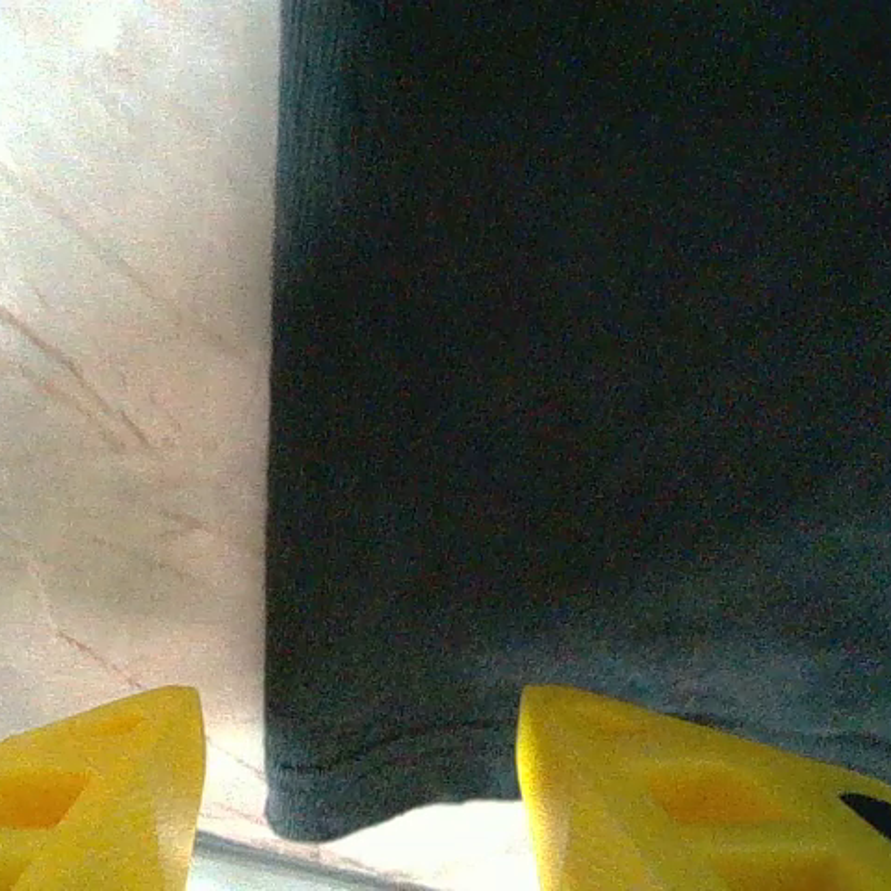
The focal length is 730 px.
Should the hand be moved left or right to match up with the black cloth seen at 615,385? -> Pretty sure it's right.
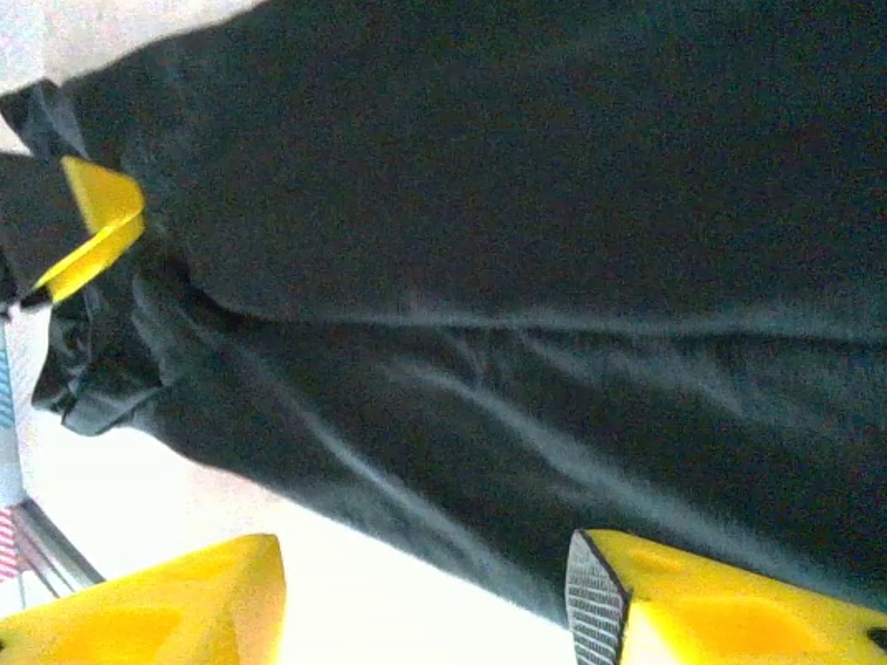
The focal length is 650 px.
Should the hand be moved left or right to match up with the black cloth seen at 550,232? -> Pretty sure it's right.
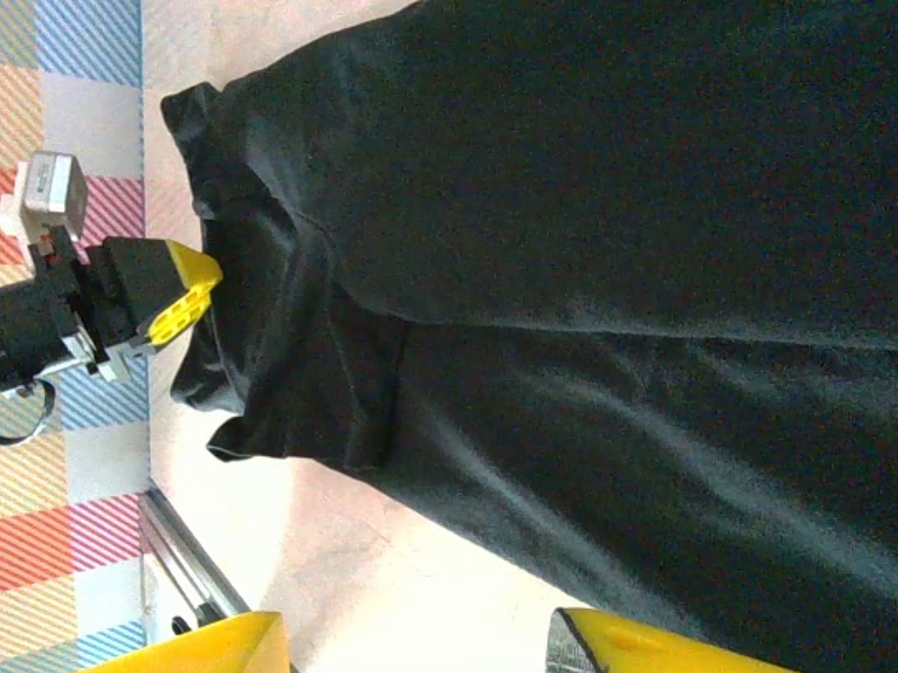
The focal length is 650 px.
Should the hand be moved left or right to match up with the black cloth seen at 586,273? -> Pretty sure it's right.
